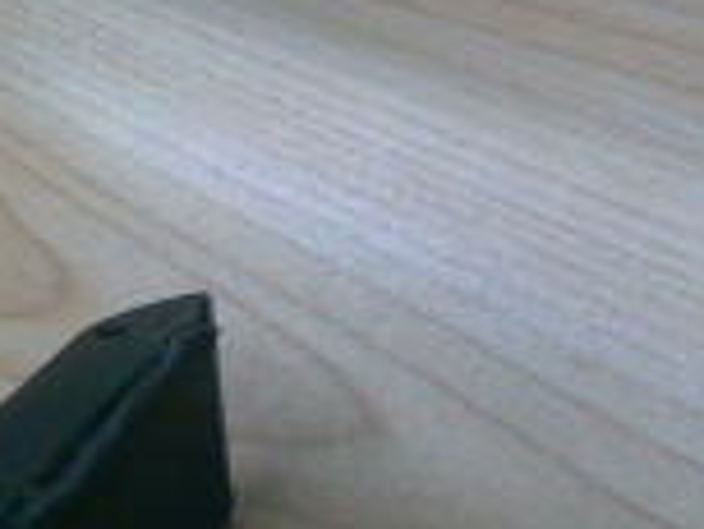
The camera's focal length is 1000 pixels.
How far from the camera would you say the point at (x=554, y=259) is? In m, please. 0.115 meters or so.
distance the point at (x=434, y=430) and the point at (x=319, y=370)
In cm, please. Best guess: 1.5 centimeters.
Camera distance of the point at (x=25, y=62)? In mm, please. The camera is 142 millimeters from the point at (x=25, y=62).
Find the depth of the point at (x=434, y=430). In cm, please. Maybe 10.7 centimeters.
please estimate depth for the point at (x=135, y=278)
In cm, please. Somewhere near 12.2 centimeters.
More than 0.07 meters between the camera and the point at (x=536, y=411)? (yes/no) yes
